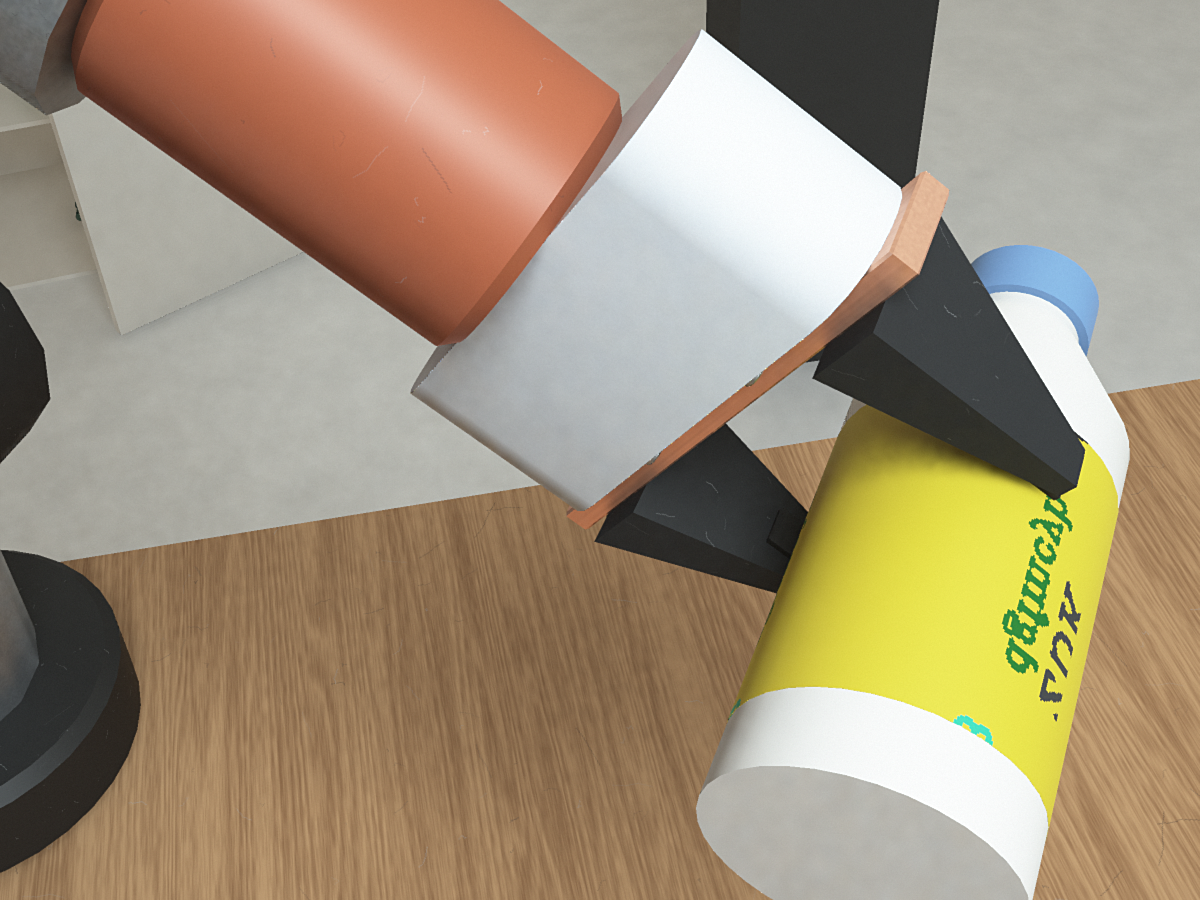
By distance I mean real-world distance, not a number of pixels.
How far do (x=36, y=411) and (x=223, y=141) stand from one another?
214 mm

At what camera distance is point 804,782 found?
23.0cm

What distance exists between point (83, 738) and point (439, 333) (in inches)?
10.10

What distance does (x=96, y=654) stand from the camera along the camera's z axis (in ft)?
1.535

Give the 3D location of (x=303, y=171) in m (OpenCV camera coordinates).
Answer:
(-0.047, -0.045, 0.237)

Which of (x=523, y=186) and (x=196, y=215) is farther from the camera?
(x=196, y=215)

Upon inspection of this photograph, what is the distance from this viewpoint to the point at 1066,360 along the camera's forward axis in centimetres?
28.1

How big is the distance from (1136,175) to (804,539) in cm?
190.8

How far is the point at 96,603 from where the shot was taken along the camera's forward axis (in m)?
0.484

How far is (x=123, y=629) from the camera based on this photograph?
1.711 feet

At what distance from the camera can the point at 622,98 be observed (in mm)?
2196

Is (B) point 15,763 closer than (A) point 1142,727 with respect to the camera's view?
Yes

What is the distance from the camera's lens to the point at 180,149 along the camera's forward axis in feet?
0.804

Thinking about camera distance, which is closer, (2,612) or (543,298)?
(543,298)

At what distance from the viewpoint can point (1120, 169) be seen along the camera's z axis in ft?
6.626

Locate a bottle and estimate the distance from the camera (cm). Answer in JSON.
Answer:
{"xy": [927, 644], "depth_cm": 23.7}

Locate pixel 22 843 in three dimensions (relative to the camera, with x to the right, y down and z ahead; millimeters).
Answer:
(-173, 118, 445)

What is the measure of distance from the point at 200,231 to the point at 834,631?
5.476 ft
